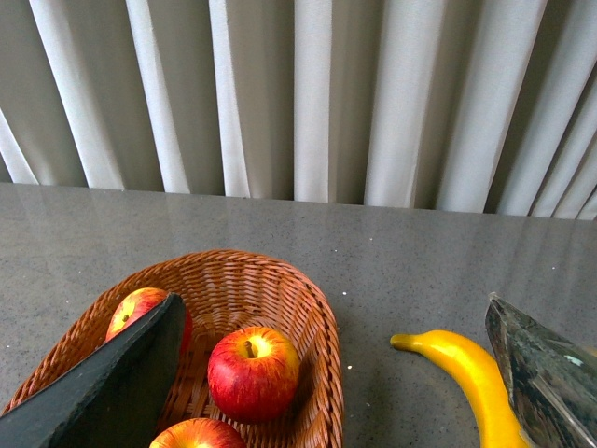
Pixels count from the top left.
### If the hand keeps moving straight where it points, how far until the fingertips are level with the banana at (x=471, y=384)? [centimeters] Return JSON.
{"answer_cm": 14.0}

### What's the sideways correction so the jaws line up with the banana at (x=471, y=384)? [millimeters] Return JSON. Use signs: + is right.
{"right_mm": 148}

